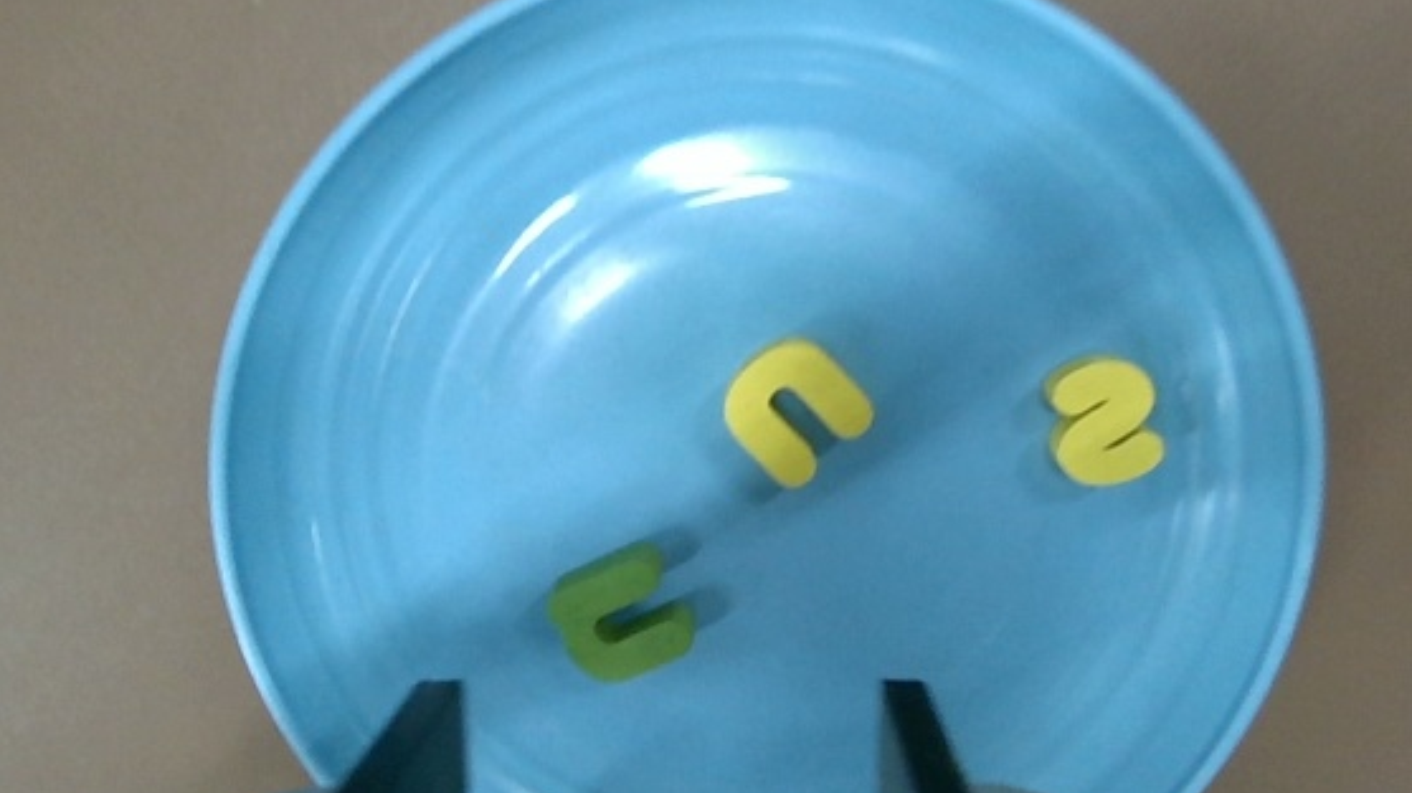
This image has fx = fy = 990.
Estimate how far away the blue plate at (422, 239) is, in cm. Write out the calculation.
Actual size ≈ 19.6 cm
Edges: (211, 440), (1322, 440)
Size in the image = 1322 - 211 = 1111 px
Depth = focal length · actual size / size in the image = 990 · 19.6 / 1111 = 17.5 cm
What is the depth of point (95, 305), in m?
0.187
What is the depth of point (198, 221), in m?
0.185
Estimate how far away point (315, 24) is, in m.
0.179
